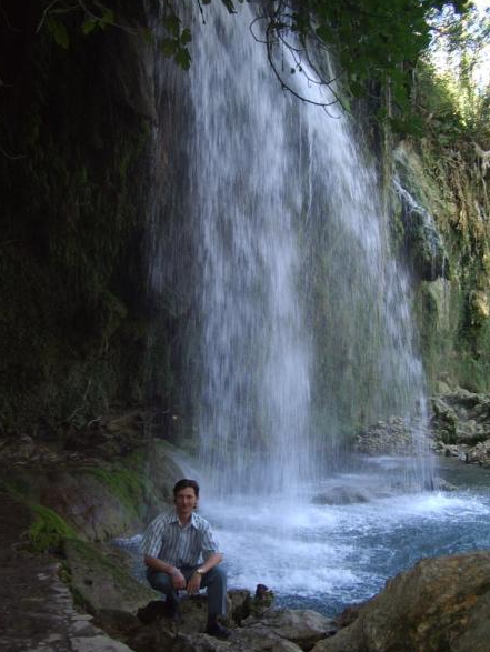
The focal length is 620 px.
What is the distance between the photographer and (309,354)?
13.0 meters

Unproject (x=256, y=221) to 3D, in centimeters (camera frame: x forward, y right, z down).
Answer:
(1007, 18, -170)

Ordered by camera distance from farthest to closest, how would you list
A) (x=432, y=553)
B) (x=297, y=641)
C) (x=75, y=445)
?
(x=75, y=445), (x=432, y=553), (x=297, y=641)

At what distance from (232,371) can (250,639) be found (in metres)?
7.06

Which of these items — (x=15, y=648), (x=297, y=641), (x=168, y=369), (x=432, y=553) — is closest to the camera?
(x=15, y=648)

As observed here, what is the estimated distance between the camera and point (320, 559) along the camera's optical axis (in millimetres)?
6315

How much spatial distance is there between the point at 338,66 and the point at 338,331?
578cm

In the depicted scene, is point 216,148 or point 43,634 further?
point 216,148

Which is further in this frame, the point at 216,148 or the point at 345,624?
the point at 216,148

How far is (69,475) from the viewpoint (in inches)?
276

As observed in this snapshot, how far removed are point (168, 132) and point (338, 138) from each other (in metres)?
4.51

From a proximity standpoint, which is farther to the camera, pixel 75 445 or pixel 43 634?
pixel 75 445

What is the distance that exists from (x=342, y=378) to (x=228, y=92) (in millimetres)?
7992

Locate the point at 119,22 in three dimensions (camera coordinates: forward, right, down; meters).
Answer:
(6.06, -1.23, -2.98)

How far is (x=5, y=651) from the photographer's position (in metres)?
2.53

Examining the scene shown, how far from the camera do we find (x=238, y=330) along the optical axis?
10227 millimetres

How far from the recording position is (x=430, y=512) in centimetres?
865

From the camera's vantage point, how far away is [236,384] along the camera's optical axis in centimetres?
1115

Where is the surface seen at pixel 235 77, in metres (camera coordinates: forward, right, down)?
(8.99, -0.15, -3.63)

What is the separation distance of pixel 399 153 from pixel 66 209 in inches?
491

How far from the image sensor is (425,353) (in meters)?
18.5

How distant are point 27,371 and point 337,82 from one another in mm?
7633

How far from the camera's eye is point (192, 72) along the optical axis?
8.38 m
